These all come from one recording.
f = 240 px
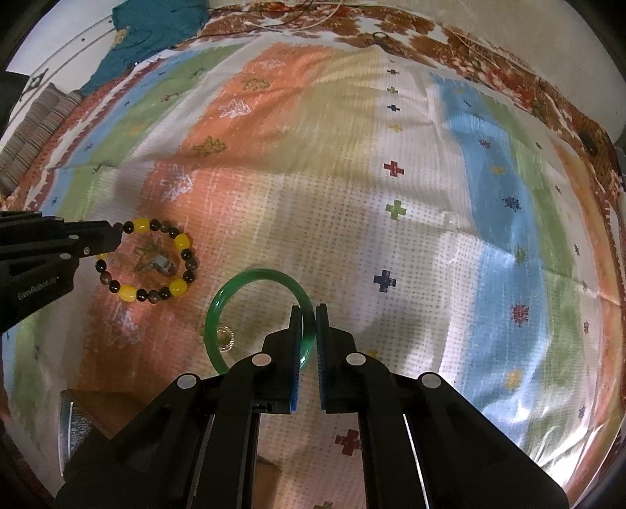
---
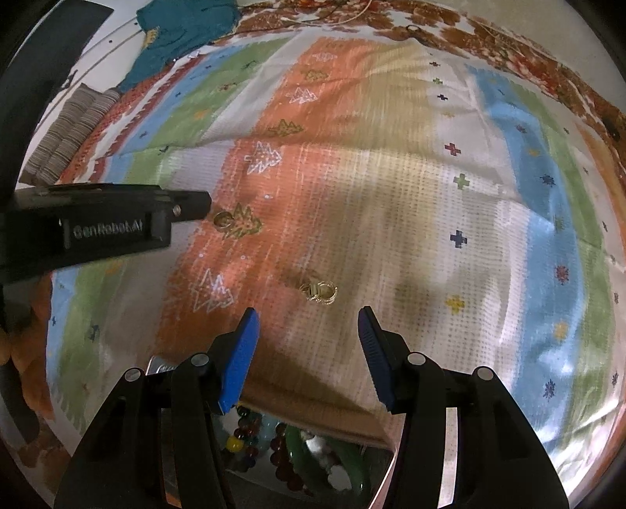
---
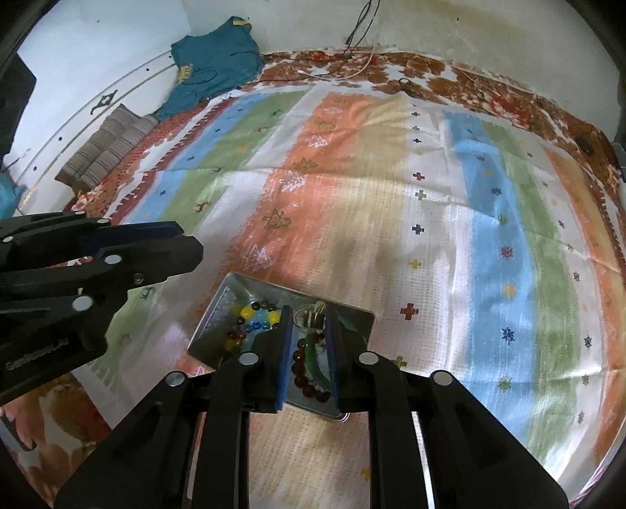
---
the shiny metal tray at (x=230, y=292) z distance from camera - 22.2 cm.
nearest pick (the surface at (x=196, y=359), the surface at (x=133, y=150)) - The surface at (x=196, y=359).
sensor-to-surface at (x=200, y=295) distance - 26.7 cm.
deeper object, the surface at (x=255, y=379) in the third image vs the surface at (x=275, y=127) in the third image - The surface at (x=275, y=127) in the third image.
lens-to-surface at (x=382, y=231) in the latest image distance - 29.9 cm.
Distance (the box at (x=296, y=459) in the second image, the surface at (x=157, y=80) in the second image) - 78.4 cm.
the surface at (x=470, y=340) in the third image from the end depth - 14.7 cm.
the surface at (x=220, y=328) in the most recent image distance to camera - 21.6 cm.
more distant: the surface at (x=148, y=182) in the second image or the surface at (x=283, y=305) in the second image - The surface at (x=148, y=182) in the second image.
